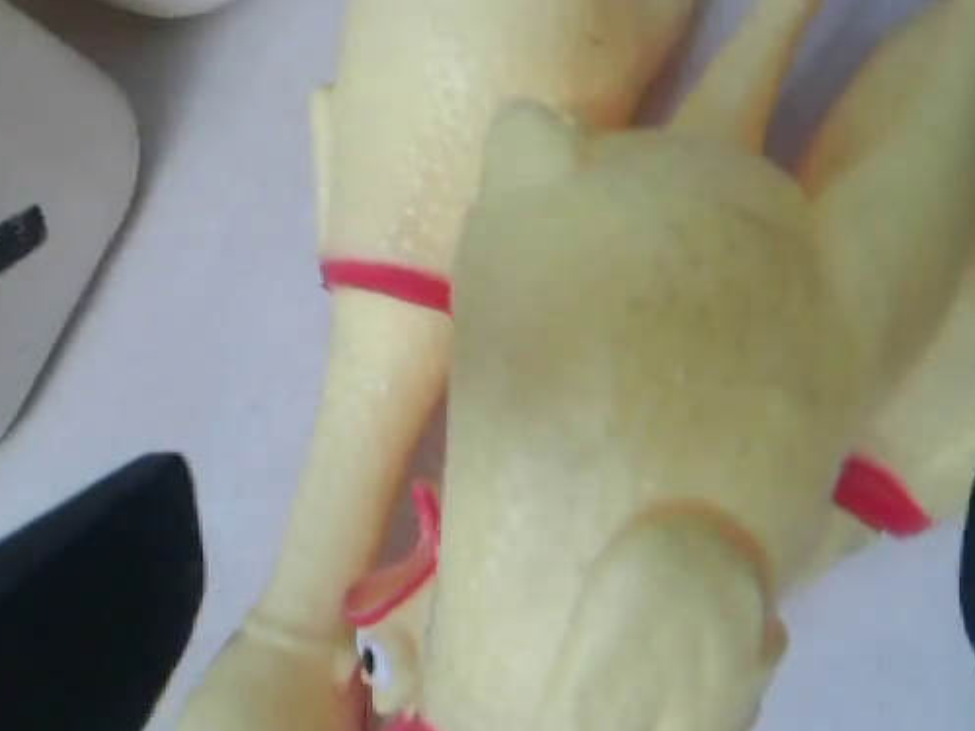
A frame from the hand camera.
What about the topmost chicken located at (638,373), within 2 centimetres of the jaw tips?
no
